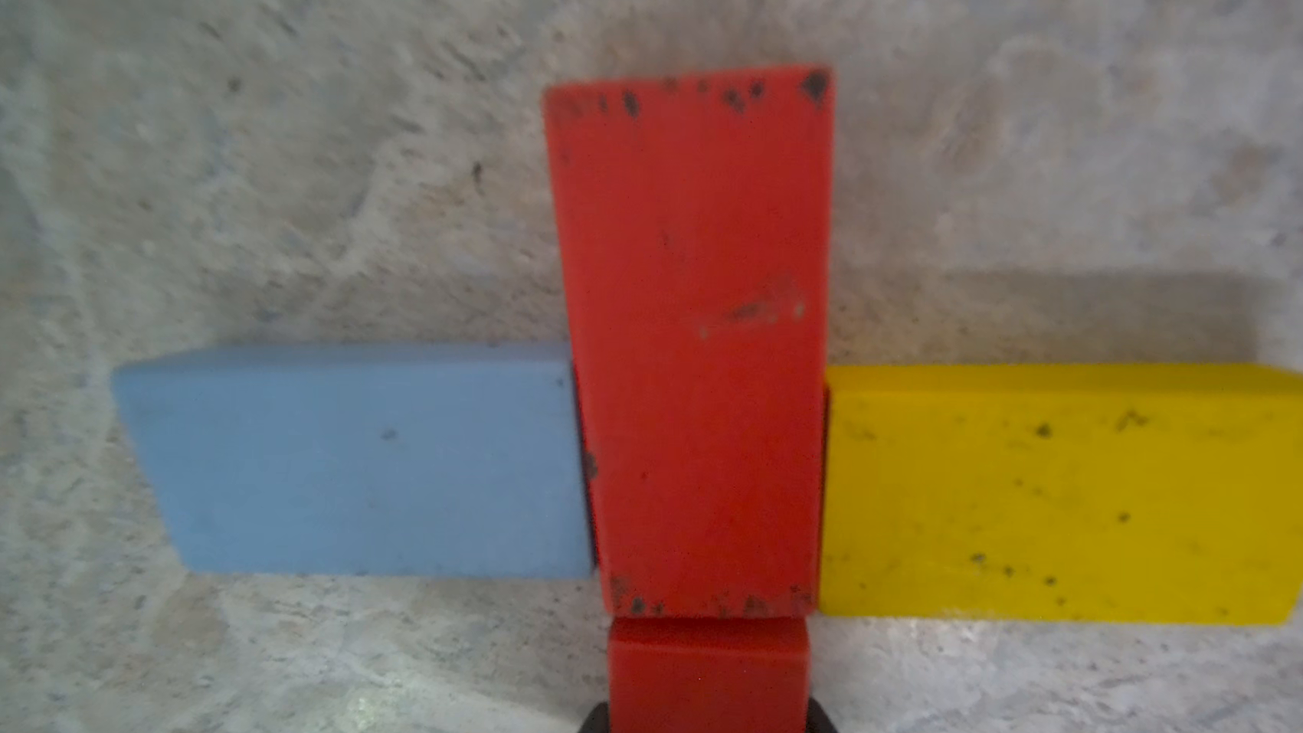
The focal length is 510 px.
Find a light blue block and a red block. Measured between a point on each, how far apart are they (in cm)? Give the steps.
Light blue block: at (352, 463), depth ≈ 6.7 cm
Red block: at (711, 724), depth ≈ 7.6 cm
Offset across the image ≈ 6.0 cm
Depth offset = 7.6 − 6.7 = 0.9 cm
Total distance = √(offset across the image² + depth offset²) = √(6.0² + 0.9²) = 6.1 cm
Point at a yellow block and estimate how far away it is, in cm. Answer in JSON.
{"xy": [1091, 493], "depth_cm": 6.3}
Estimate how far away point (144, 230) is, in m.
0.07
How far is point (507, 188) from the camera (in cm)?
6.6
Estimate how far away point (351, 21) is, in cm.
6.1
